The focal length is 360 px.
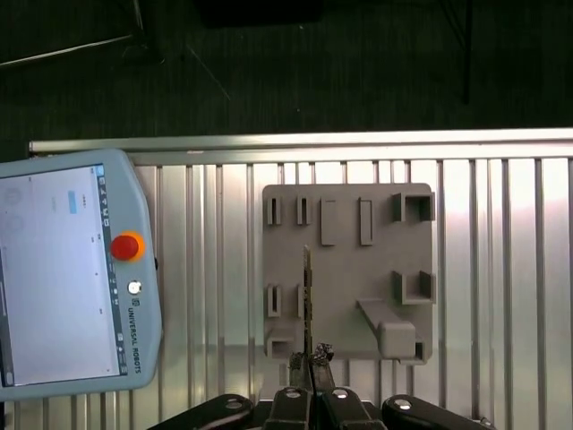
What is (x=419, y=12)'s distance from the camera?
48.26 inches

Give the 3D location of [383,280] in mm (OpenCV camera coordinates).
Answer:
(119, 76, 436)

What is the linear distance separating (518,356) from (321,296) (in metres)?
0.252

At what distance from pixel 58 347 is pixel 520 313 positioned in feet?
1.874

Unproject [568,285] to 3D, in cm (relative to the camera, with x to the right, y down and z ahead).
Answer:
(34.3, 8.1, 42.6)

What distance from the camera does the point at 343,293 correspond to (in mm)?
439

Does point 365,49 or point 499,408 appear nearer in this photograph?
point 499,408

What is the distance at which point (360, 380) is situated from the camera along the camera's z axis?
44.2 centimetres

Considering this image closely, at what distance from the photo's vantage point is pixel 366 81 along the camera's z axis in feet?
4.043

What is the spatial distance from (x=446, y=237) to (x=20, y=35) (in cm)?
165.0

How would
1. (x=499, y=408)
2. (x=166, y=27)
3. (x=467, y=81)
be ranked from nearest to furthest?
(x=499, y=408) → (x=467, y=81) → (x=166, y=27)

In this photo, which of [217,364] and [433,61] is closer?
[217,364]

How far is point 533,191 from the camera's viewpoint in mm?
431

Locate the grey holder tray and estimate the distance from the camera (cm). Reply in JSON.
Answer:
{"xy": [359, 269], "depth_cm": 43.7}

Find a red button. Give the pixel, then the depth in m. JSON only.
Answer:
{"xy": [126, 245], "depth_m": 0.407}

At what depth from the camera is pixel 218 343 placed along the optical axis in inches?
17.86

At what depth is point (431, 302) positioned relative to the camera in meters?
0.394

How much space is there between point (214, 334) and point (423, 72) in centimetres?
115.8

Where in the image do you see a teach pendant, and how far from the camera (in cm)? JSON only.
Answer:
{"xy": [62, 269], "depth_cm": 43.4}

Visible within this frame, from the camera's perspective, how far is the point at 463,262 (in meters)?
0.436
